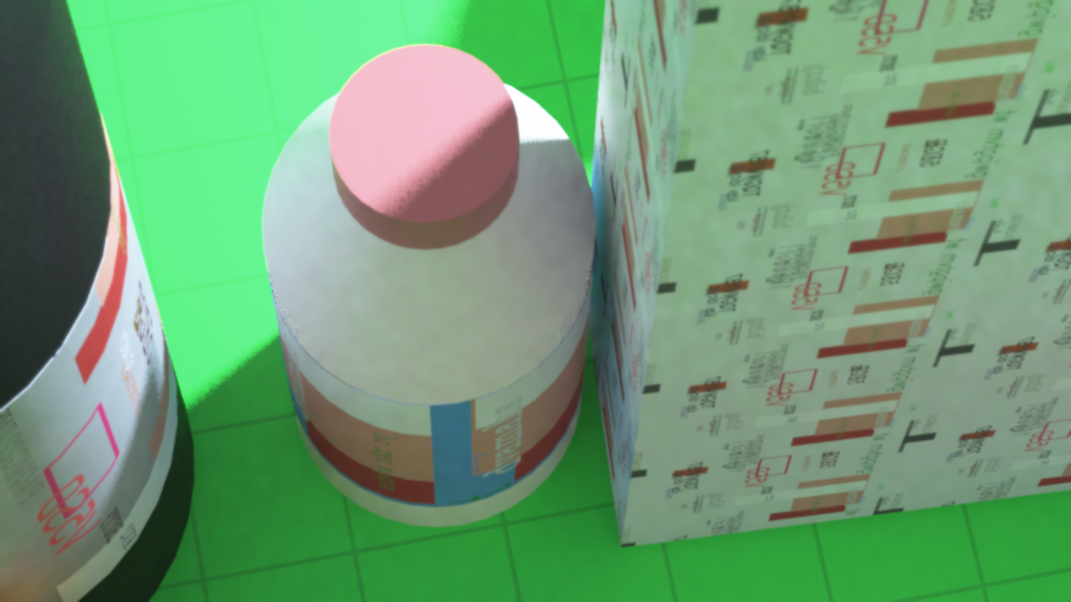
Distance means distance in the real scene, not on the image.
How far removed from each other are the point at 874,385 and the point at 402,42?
0.158 meters

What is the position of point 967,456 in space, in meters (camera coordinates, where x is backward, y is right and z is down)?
(-0.641, 0.079, 0.029)

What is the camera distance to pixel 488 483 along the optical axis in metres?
0.649

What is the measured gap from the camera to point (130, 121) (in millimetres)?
698

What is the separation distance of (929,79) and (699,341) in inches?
4.15

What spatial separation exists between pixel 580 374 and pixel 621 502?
2.7 centimetres

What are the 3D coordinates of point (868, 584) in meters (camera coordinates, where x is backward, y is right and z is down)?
(-0.670, 0.064, 0.054)

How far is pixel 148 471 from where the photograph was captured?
0.614 metres

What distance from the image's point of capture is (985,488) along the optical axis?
66.5 centimetres

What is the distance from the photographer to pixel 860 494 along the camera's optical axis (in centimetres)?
65.7

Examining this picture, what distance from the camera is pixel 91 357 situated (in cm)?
53.9

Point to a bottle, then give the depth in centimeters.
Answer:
[432,287], 56.7 centimeters

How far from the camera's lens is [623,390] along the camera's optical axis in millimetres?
614

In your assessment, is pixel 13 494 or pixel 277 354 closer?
pixel 13 494

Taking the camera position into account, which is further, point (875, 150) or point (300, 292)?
point (300, 292)

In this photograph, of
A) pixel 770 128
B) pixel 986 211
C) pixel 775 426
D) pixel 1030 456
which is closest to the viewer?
pixel 770 128

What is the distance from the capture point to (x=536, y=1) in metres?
0.707

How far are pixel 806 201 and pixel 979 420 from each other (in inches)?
5.34
